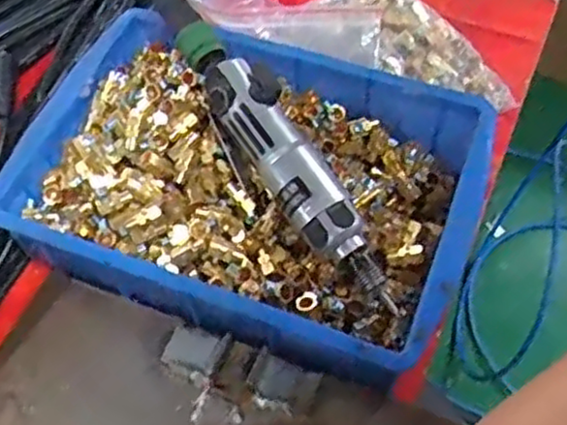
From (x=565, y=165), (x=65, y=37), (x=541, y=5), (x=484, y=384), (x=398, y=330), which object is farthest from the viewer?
(x=565, y=165)

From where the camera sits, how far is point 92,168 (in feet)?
1.560

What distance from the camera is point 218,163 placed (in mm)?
485

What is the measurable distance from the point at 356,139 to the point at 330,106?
0.033 meters

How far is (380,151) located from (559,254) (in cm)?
110.3

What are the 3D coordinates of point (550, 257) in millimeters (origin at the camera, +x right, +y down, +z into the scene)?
(559, 93, 1483)

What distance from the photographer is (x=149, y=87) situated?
51.8cm

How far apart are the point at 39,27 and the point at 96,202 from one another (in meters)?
0.237

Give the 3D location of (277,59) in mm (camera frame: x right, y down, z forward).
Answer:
(-4, -114, 520)

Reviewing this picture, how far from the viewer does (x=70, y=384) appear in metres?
0.456

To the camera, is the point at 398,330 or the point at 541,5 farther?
the point at 541,5

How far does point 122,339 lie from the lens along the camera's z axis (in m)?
0.472

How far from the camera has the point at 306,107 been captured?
0.518 metres

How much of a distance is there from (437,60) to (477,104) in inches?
2.84

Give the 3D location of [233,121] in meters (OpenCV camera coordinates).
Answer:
(-0.033, -0.060, 0.461)

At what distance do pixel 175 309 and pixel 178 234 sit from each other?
0.054 meters

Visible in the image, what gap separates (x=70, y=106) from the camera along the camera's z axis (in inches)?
20.13

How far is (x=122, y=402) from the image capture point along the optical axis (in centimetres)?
44.9

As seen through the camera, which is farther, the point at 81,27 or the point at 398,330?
the point at 81,27

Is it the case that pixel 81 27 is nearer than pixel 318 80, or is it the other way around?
pixel 318 80

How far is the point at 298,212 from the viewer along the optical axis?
0.442 metres

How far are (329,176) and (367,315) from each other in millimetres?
89

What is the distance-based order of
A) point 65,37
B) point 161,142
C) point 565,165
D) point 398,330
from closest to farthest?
point 398,330
point 161,142
point 65,37
point 565,165
